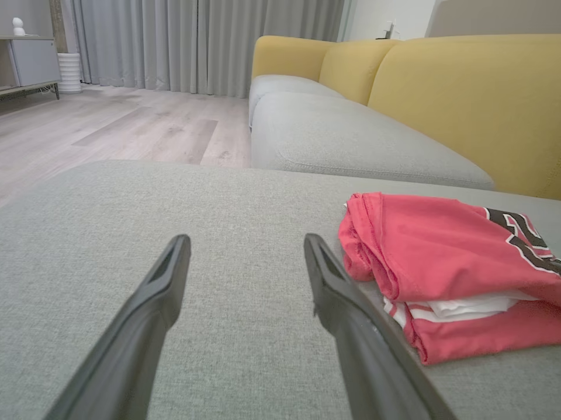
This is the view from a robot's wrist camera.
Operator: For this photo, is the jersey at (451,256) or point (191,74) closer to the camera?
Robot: jersey at (451,256)
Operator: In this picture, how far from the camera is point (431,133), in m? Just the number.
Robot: 1.060
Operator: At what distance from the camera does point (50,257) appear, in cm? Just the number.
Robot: 21.8
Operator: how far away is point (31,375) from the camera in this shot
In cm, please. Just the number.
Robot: 14.0
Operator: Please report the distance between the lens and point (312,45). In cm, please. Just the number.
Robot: 257.9
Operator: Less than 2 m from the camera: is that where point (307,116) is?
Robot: Yes
